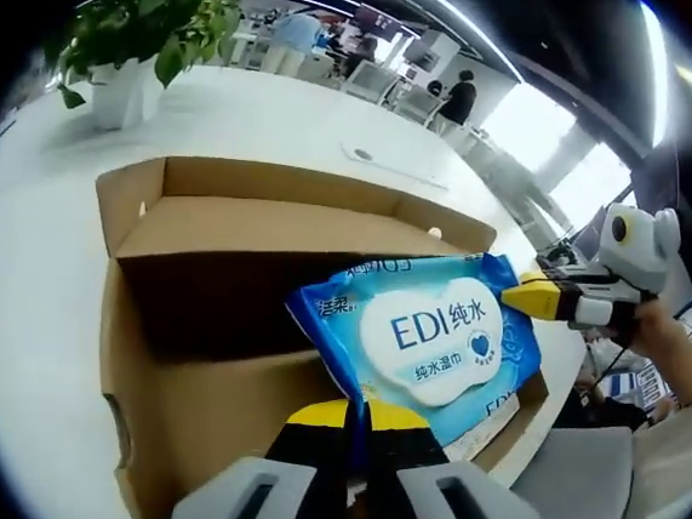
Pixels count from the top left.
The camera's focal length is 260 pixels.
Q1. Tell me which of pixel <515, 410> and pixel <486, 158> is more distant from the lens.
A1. Pixel <486, 158> is further away.

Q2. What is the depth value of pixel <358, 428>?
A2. Approximately 88 millimetres.

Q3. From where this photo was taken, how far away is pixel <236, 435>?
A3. 127 millimetres or so.

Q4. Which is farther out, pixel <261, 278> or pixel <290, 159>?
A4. Pixel <290, 159> is the farther one.

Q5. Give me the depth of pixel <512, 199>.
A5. Looks like 2472 millimetres.

